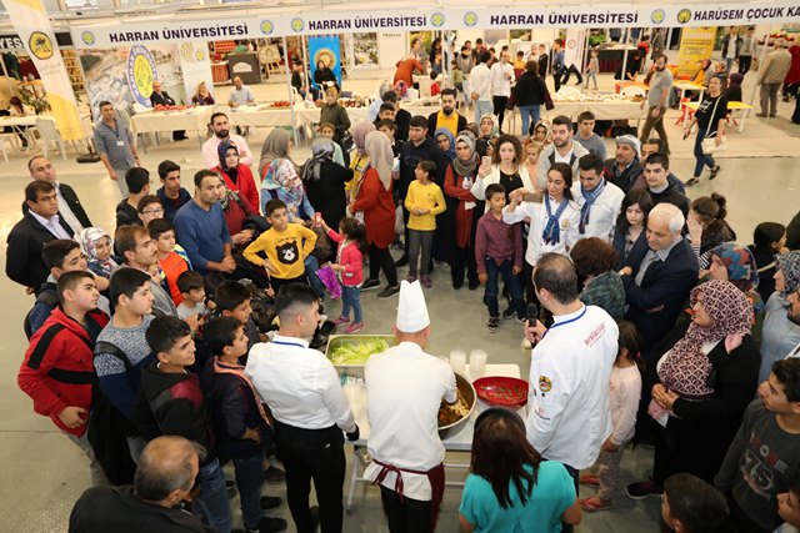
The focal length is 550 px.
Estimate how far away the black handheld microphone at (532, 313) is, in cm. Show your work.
Opposite edges: (532, 302), (532, 326)
Actual span across the view ≈ 13.2 cm
Apparent span = 326 - 302 = 24 px
Depth = focal length · actual span / apparent span = 550 · 13.2 / 24 = 302.5 cm
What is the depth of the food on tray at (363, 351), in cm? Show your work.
Opposite edges: (329, 356), (388, 346)
Actual span across the view ≈ 38.7 cm
Apparent span = √((388 - 329)² + (356 - 346)²) = 60 px
Depth = focal length · actual span / apparent span = 550 · 38.7 / 60 = 354.8 cm
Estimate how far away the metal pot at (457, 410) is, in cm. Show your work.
Opposite edges: (467, 379), (442, 440)
Actual span across the view ≈ 35.3 cm
Apparent span = √((467 - 442)² + (440 - 379)²) = 66 px
Depth = focal length · actual span / apparent span = 550 · 35.3 / 66 = 294.2 cm
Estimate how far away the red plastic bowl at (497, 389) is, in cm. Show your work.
Opposite edges: (473, 386), (528, 392)
Actual span across the view ≈ 31.5 cm
Apparent span = √((528 - 473)² + (392 - 386)²) = 55 px
Depth = focal length · actual span / apparent span = 550 · 31.5 / 55 = 315.0 cm
